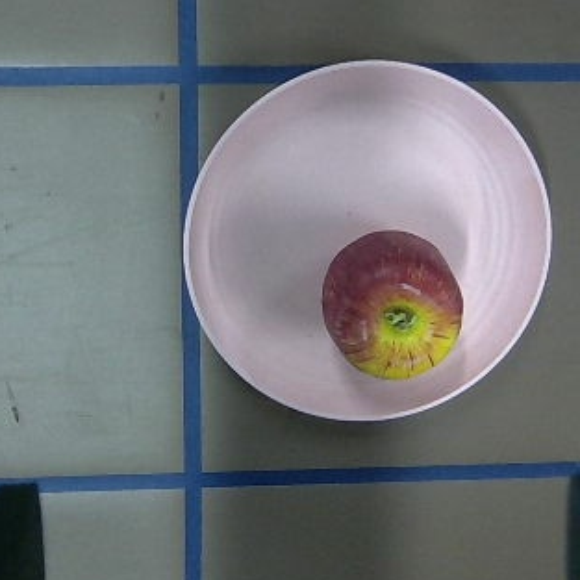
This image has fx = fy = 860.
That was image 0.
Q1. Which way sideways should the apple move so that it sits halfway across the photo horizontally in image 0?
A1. left

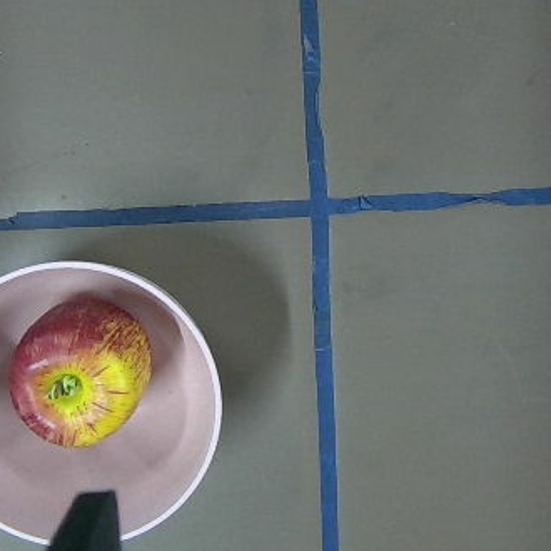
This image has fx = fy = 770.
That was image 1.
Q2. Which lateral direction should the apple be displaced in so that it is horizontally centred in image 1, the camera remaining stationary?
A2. right

